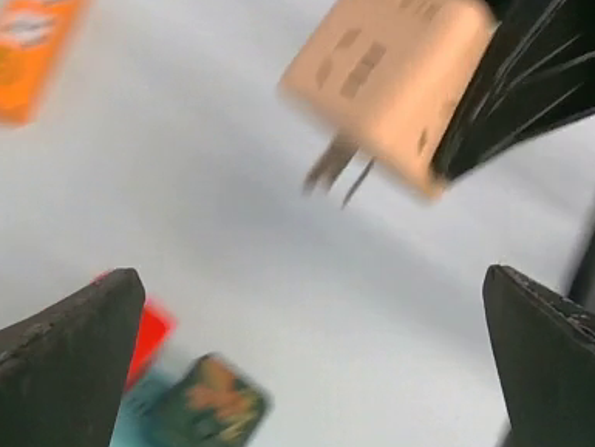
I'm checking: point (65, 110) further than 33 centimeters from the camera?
Yes.
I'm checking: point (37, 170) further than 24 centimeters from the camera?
Yes.
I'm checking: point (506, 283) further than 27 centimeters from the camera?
No.
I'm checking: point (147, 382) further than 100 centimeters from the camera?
No.
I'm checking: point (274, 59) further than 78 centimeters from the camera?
No.
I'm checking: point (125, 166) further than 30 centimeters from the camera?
Yes.
